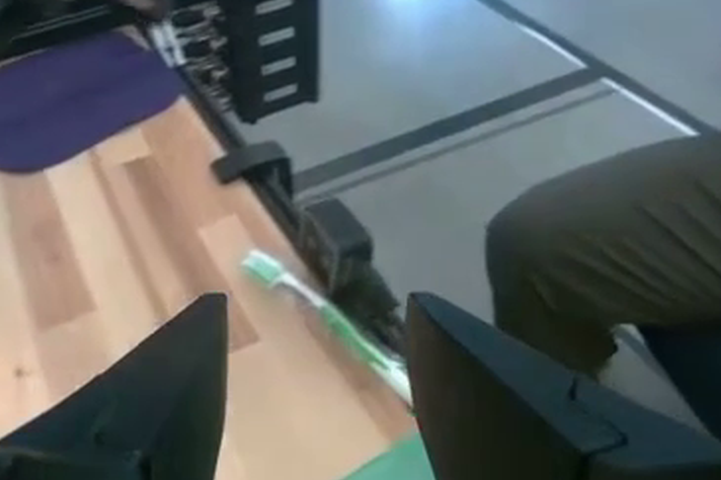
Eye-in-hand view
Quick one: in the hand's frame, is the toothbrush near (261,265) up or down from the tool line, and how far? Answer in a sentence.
It's 128 millimetres down in the gripper's frame.
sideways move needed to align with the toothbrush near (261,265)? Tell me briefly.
Approximately 16 millimetres to the left.
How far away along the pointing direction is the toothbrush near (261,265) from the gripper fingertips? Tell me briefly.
299 millimetres along the approach axis.
